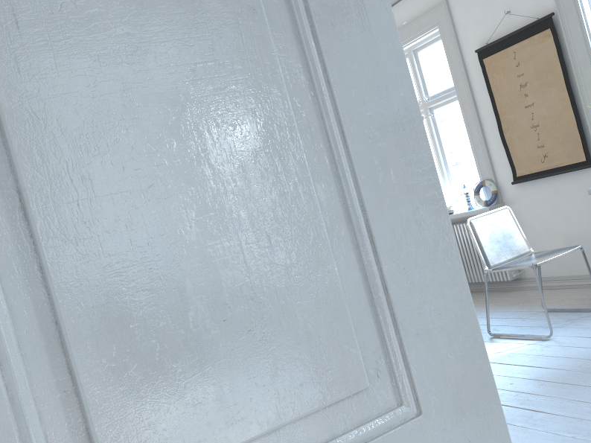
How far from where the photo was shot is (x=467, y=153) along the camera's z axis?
5947mm

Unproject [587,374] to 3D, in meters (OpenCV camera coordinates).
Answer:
(1.43, 0.75, 3.22)

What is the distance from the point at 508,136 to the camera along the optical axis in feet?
17.3

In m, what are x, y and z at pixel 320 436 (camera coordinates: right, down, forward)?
(0.03, 0.24, 0.73)

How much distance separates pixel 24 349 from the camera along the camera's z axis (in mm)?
603

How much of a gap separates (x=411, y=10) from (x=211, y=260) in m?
5.70

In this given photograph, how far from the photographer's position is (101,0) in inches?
26.2

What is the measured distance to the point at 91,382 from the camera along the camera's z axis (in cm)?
62

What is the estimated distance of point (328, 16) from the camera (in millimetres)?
791

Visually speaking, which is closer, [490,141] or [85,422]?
[85,422]

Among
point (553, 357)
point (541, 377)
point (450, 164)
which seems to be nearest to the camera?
point (541, 377)

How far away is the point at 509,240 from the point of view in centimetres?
447

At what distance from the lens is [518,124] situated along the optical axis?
5.16 metres

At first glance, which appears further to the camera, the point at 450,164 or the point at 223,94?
the point at 450,164

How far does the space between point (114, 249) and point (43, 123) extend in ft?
0.44

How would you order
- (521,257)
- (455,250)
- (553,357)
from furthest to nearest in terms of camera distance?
1. (521,257)
2. (553,357)
3. (455,250)

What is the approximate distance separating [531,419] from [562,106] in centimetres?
271

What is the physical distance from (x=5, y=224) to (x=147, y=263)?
134mm

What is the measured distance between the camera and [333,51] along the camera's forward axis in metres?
0.79

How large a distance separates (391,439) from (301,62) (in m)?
0.45

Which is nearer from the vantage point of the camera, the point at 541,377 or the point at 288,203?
the point at 288,203

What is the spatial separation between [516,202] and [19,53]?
524 centimetres

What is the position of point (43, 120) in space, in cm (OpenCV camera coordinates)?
(-24, -10, 63)
